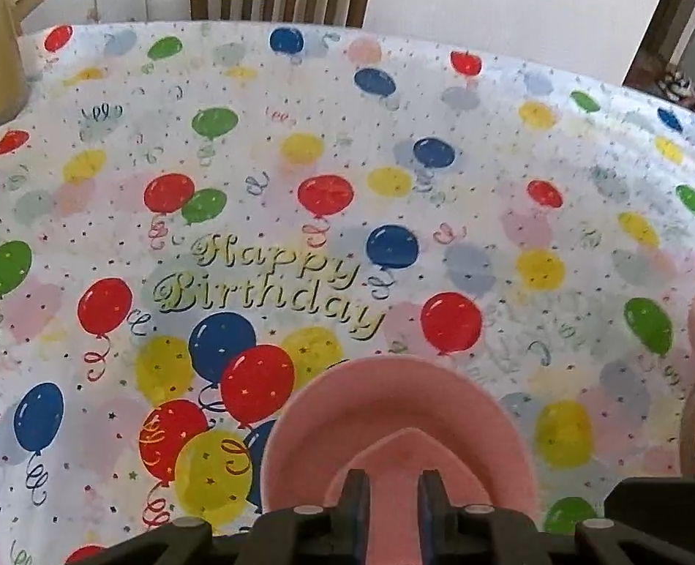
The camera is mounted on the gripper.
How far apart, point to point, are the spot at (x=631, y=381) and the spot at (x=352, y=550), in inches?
About 12.9 inches
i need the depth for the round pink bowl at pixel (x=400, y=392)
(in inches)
About 9.4 inches
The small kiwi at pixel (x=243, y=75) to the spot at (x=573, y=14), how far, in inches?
I don't see the small kiwi anywhere in the frame.
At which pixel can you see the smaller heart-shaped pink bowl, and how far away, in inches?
(x=400, y=451), 9.4 inches
